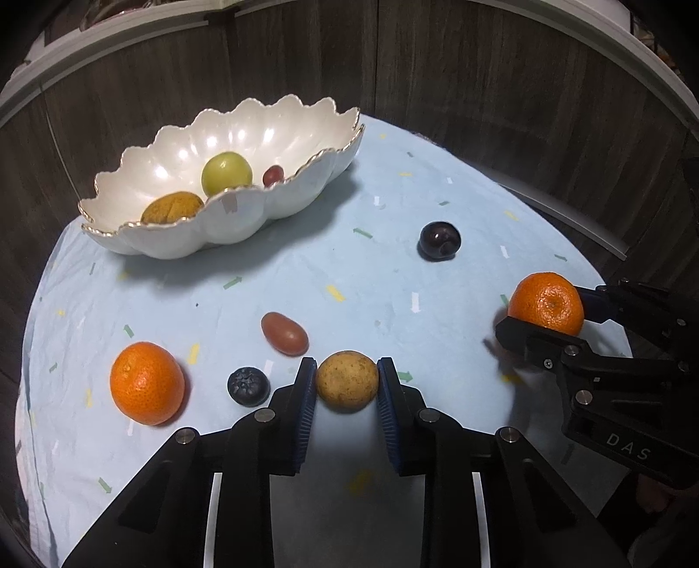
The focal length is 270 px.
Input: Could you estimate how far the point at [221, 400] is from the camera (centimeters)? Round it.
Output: Around 12 centimeters
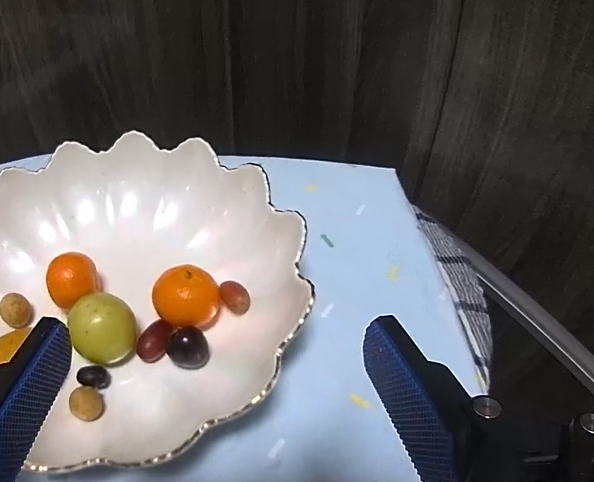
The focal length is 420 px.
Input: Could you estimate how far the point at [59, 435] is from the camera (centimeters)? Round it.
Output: Around 21 centimeters
